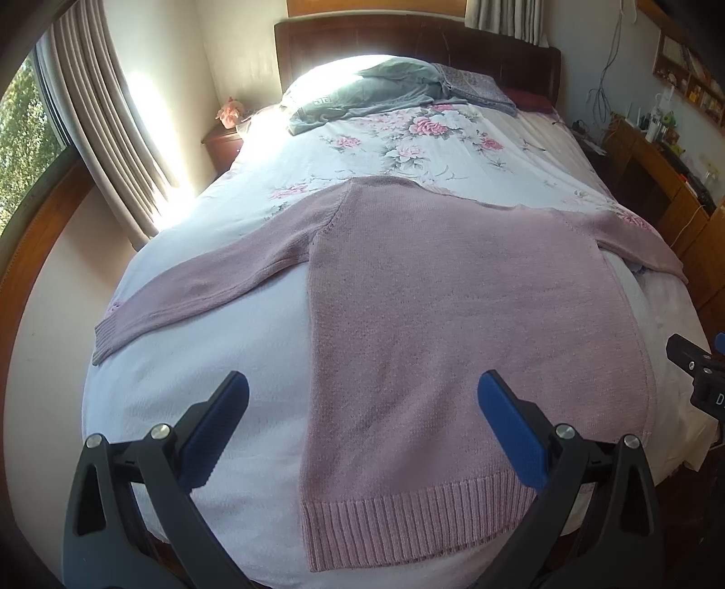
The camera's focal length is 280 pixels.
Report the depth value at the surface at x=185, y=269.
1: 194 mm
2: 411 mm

2

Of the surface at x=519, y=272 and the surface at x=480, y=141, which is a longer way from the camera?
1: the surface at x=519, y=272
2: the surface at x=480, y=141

2

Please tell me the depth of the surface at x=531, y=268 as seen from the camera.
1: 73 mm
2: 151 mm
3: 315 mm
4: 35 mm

3

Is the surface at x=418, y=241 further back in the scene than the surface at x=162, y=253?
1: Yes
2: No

2

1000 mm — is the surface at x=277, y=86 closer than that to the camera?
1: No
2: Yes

1

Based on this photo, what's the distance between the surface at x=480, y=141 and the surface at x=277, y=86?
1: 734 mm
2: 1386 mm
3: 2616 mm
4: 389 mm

2

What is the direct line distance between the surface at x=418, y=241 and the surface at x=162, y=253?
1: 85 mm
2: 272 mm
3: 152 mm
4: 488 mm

4

